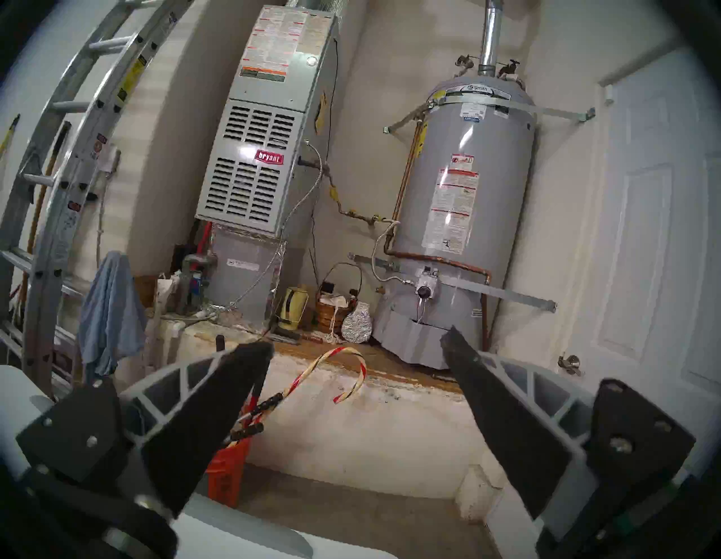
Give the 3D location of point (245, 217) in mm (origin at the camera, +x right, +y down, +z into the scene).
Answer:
(-438, -226, 1068)

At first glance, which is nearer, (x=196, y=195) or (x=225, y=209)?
(x=225, y=209)

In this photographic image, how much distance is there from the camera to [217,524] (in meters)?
0.222

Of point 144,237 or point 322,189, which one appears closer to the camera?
point 144,237

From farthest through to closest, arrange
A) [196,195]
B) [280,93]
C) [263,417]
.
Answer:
1. [196,195]
2. [280,93]
3. [263,417]

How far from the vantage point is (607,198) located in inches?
34.65

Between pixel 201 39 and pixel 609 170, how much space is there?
6.070 feet

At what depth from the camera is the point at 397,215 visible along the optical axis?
1.454m

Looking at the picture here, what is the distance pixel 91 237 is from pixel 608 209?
213.7 cm

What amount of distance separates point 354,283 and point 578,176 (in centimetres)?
123.6

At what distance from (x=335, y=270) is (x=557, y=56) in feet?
6.064

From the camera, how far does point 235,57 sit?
4.518 feet

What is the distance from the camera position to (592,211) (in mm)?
935

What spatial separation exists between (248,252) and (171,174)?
1.788ft

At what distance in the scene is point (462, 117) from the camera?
121.8cm

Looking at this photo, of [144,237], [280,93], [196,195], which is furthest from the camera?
[196,195]

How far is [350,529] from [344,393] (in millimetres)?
581

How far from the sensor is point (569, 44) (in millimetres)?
1101

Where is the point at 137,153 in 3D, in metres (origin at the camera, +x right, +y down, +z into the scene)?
(-0.930, -0.511, 1.018)

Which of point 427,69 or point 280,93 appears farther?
point 427,69

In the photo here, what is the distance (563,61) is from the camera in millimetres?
1161

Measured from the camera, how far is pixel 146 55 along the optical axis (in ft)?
2.656

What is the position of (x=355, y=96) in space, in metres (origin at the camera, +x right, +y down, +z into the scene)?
(-0.002, -1.195, 1.761)
